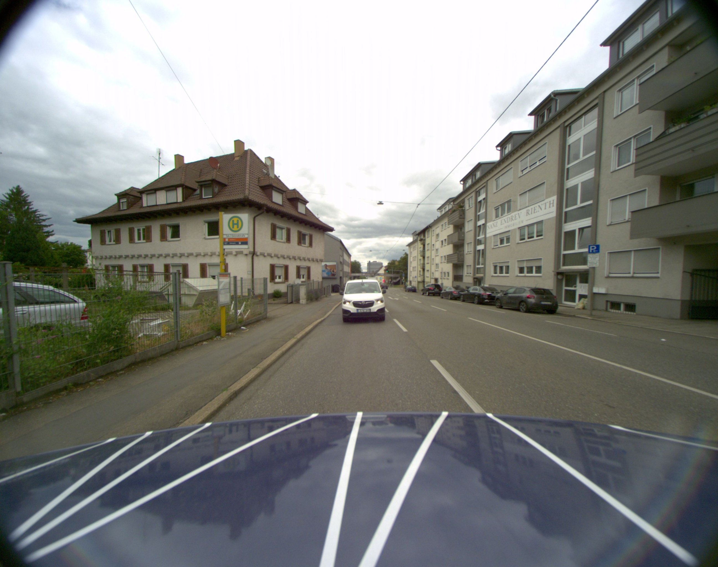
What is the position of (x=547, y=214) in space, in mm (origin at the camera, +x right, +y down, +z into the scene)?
(13217, -5041, 17786)

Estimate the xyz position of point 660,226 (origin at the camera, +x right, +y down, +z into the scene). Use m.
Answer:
(12.05, -2.41, 10.11)

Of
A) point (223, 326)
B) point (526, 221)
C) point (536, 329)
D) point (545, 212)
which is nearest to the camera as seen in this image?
point (223, 326)

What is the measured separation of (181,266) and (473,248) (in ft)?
95.0

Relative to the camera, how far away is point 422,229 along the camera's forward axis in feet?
204

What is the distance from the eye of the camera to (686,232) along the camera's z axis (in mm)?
9333

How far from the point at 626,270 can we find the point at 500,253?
1179cm

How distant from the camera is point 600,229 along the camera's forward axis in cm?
1377

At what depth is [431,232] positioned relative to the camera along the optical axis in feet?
161

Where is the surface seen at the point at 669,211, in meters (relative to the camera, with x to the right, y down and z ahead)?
(12.06, -2.91, 9.85)

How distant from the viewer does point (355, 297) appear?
34.2 feet

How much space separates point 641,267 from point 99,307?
62.5ft

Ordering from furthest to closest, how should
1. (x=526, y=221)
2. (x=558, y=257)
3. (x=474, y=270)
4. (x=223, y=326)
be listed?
(x=474, y=270), (x=526, y=221), (x=558, y=257), (x=223, y=326)

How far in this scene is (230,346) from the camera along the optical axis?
6.38 metres

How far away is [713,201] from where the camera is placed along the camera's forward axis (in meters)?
8.62

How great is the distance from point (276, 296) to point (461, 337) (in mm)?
14030

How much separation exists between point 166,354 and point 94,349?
147 centimetres

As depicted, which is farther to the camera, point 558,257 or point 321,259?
point 321,259

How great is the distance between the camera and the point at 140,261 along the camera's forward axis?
19.8 metres

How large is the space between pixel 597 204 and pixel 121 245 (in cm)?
3307

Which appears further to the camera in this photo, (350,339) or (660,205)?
(660,205)

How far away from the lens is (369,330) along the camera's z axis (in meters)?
9.11

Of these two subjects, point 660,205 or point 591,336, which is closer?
point 591,336
